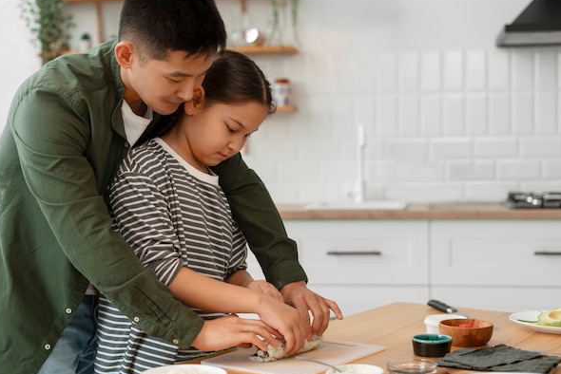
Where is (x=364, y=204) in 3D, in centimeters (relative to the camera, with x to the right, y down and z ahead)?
(41, 8, 398)

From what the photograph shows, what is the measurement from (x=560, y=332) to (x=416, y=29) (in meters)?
2.64

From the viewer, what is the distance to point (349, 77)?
4223mm

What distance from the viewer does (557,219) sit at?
3406 mm

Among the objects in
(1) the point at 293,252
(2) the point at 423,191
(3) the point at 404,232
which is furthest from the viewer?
(2) the point at 423,191

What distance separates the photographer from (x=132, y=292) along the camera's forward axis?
4.93ft

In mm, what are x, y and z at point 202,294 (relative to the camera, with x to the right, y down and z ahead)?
(-152, 210, 1603)

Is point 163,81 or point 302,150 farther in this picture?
point 302,150

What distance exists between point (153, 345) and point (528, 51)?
3.00 metres

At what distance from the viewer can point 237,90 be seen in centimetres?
180

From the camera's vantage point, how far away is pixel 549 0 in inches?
148

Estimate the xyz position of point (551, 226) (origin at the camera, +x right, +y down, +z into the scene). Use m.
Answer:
(1.13, 0.16, 3.42)

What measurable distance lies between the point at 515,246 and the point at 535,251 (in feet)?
0.27

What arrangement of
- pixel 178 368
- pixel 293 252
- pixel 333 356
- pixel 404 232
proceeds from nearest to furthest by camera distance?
pixel 178 368
pixel 333 356
pixel 293 252
pixel 404 232

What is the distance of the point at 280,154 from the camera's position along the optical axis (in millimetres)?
4304

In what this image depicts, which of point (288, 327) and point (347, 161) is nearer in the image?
point (288, 327)

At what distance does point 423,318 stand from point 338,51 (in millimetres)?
2488

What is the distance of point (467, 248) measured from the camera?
138 inches

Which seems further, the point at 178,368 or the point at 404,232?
the point at 404,232

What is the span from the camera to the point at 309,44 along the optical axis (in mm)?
4258

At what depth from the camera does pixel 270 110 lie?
74.7 inches

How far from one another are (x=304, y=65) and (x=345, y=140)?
1.47 ft

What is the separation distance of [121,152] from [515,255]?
2.21m
